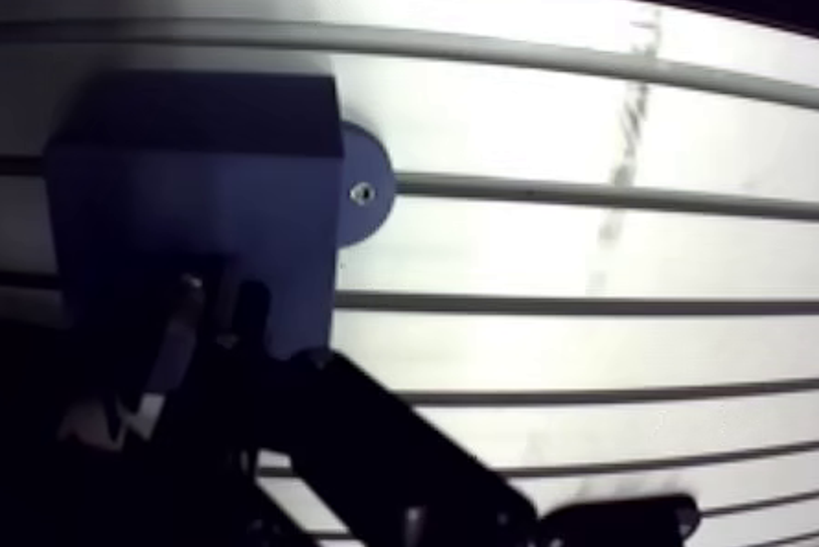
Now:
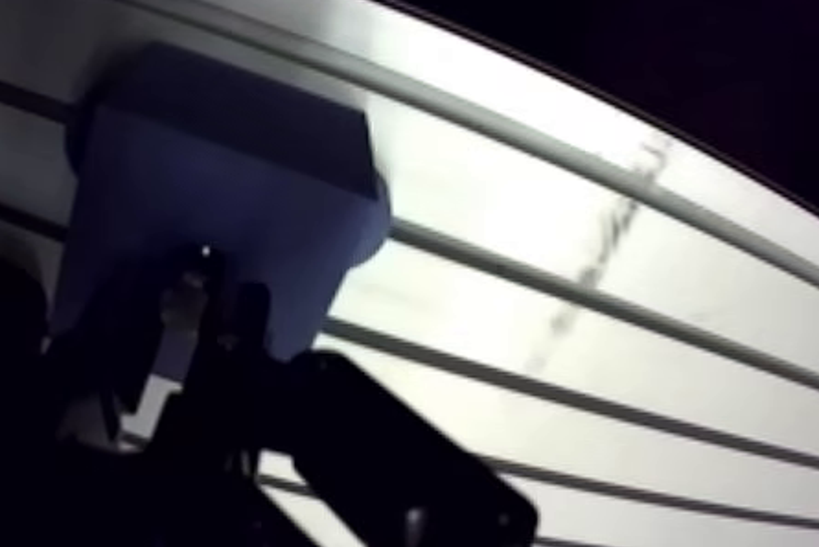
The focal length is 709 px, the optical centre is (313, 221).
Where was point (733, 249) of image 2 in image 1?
[763, 104]
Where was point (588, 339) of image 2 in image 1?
[642, 241]
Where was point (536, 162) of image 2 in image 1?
[528, 73]
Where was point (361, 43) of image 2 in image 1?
[310, 8]
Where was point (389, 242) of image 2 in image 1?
[400, 198]
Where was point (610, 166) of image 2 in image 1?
[605, 55]
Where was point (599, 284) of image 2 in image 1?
[634, 181]
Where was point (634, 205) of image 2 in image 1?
[644, 88]
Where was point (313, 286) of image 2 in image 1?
[313, 267]
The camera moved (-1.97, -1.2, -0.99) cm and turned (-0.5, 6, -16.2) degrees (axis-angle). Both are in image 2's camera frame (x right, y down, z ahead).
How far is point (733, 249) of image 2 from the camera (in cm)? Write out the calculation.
In image 1: (763, 104)
Lens distortion: too large to triangulate
Depth by eye ≈ 25.7 cm
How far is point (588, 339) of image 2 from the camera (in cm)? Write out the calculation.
In image 1: (642, 241)
Lens distortion: too large to triangulate
Depth by eye ≈ 28.0 cm
